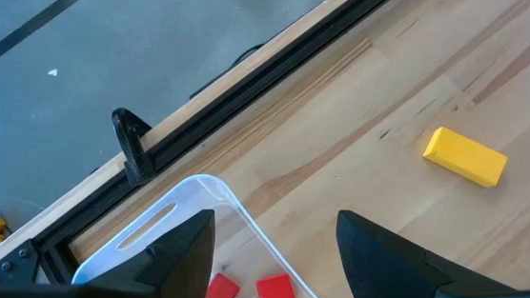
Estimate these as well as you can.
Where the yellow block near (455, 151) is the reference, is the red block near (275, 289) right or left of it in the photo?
left
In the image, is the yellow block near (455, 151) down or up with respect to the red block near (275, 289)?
up
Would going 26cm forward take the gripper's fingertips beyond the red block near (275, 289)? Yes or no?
yes
